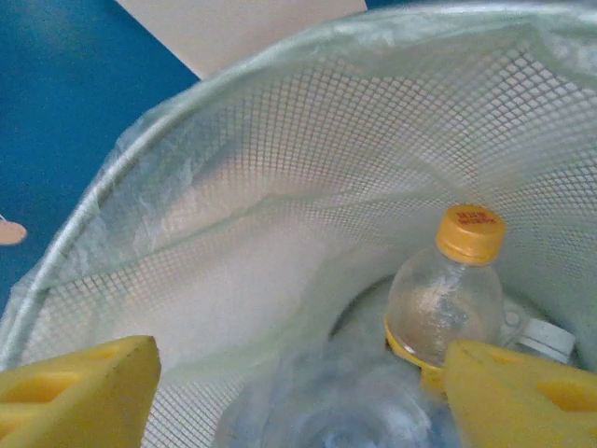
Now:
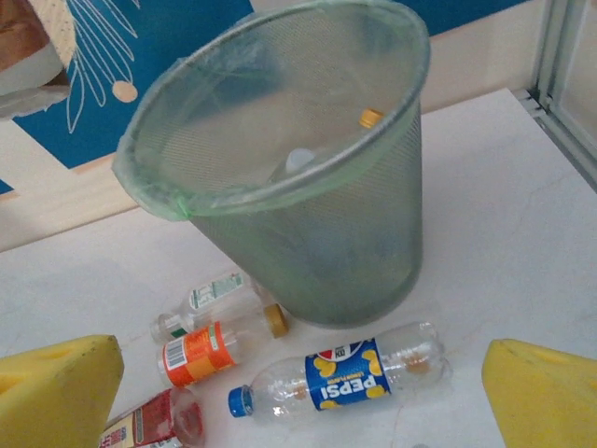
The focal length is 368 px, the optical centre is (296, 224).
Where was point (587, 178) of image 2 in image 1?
out of view
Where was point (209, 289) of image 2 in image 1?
out of view
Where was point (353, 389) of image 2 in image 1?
out of view
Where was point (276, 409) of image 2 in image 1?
out of view
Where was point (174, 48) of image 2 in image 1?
[43, 151]
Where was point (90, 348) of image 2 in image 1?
on the gripper
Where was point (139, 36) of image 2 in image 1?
out of view
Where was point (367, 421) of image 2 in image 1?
out of view
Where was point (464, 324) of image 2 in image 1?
out of view
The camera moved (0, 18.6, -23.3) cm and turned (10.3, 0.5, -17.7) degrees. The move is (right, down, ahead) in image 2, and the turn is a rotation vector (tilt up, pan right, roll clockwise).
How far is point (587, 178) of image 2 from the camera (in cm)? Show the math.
Same point in image 1: out of view, so can't triangulate
Depth by eye ≈ 47.2 cm
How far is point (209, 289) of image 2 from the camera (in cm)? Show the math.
Same point in image 1: out of view, so can't triangulate
Depth by eye ≈ 47.7 cm
